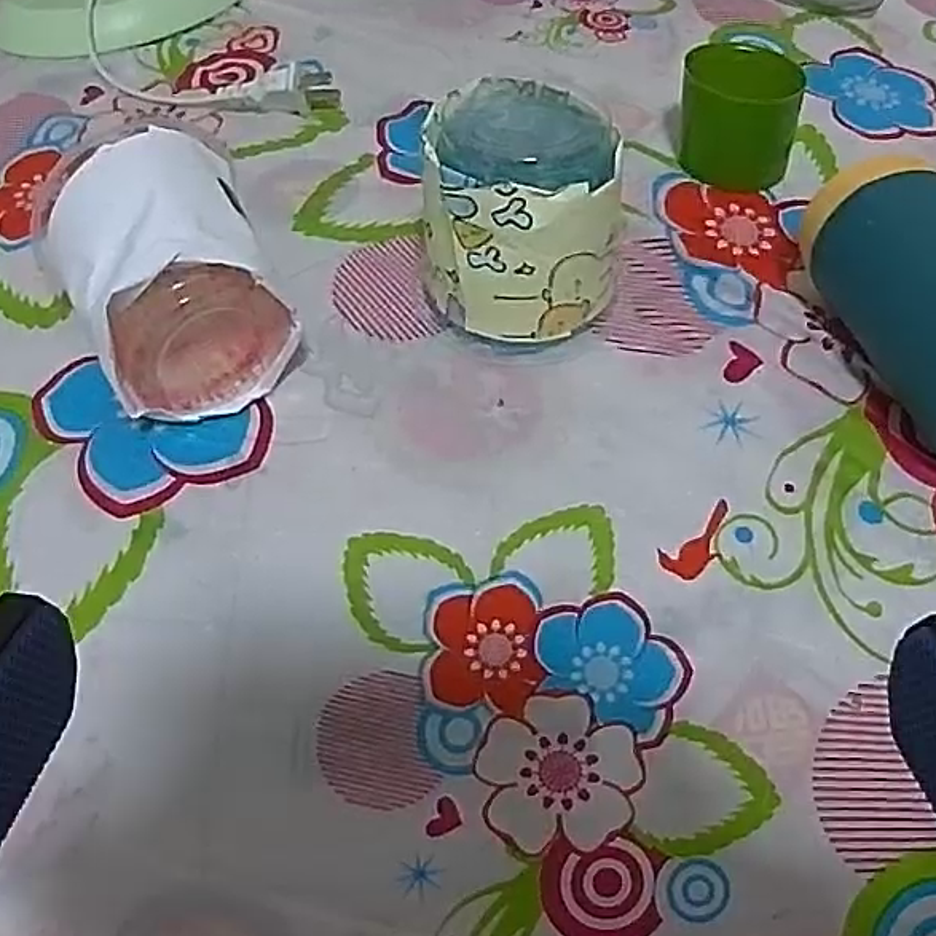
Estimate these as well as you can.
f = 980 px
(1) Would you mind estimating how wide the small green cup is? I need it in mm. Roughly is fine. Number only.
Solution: 51
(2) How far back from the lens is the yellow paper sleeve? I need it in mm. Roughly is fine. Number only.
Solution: 287
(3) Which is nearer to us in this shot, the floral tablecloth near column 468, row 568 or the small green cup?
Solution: floral tablecloth
